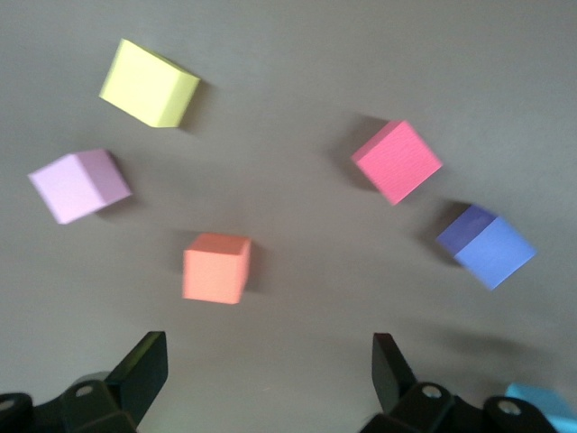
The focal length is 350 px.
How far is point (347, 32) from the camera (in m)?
0.373
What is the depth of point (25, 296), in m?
0.489
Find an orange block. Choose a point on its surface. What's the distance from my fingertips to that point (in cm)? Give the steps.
Where the fingertips would meet: pixel (269, 352), depth: about 16.4 cm
Orange block: pixel (217, 268), depth: about 38.9 cm
Ahead = object depth - fingertip depth = 38.9 - 16.4 = 22.5 cm
Right of the fingertips: about -7.1 cm
Down from the fingertips: about -0.9 cm
Straight-line distance = sqrt(ahead^2 + right^2 + down^2) = sqrt(22.5^2 + (-7.1)^2 + (-0.9)^2) = 23.6 cm
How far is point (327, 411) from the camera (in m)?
0.512
